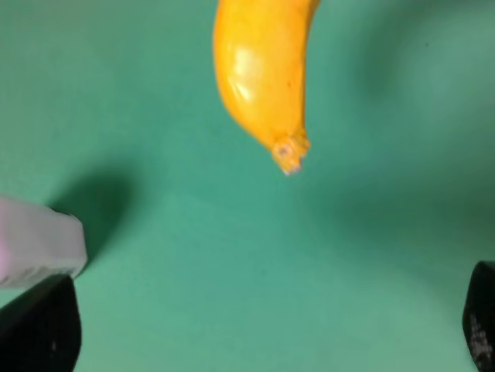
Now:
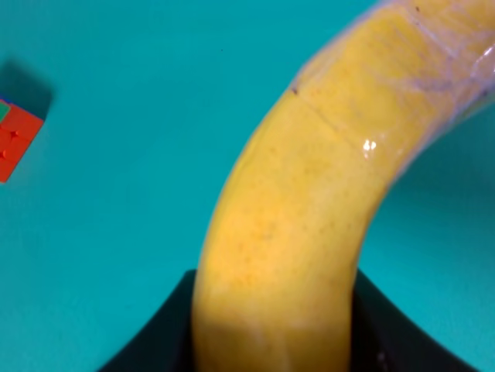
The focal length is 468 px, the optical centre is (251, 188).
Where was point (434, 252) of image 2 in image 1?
[378, 157]
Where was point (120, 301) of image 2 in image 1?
[120, 120]
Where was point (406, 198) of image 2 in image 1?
[372, 111]
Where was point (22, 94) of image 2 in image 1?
out of view
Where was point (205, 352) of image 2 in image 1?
on the gripper
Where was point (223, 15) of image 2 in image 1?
out of view
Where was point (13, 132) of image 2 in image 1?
out of view
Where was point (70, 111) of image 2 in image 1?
out of view
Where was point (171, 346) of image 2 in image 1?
on the gripper
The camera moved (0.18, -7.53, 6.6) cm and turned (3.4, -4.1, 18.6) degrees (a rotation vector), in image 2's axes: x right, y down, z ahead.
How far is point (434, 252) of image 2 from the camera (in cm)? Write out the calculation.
Same point in image 1: (378, 157)
Lens distortion: small
Corrected for the turn = (378, 157) rotated by (-3.4, 4.1, -18.6) degrees = (401, 139)
Shift in y = 139 - 252 = -113 px
Pixels from centre = 139 - 188 = -49 px
Depth = (focal length * move down - pixels from centre * move ahead) / shift = (468 * (-7.53) - (-49) * 6.6) / (-113) = (-3524.04 - (-323.4)) / (-113) = -3200.64 / (-113) = 28.3 cm
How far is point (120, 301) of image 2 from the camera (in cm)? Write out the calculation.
Same point in image 1: (120, 120)
Lens distortion: small
Corrected for the turn = (120, 120) rotated by (-3.4, 4.1, -18.6) degrees = (145, 188)
Shift in y = 188 - 301 = -113 px
Pixels from centre = 188 - 188 = 0 px
Depth = (focal length * move down - pixels from centre * move ahead) / shift = (468 * (-7.53) - 0 * 6.6) / (-113) = (-3524.04 - 0) / (-113) = -3524.04 / (-113) = 31.2 cm
